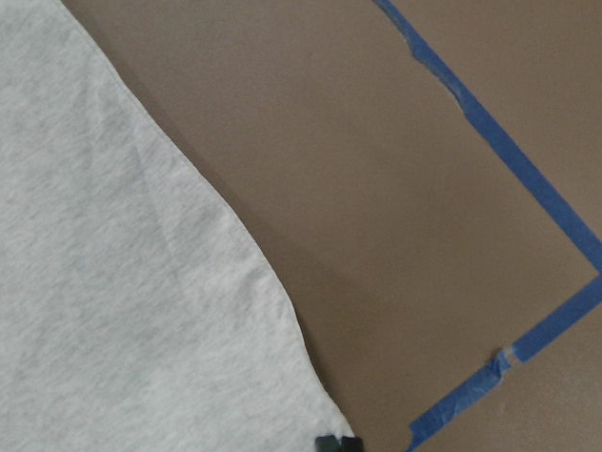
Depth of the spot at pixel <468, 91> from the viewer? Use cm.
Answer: 21.5
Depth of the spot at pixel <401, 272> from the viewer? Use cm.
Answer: 21.1
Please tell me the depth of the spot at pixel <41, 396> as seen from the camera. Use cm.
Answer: 21.6
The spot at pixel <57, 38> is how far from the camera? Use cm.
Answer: 23.2
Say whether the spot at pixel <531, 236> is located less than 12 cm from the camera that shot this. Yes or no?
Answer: no
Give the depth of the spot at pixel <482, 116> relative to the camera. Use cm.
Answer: 21.4
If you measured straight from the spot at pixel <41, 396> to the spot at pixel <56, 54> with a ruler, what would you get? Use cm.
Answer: 17.4
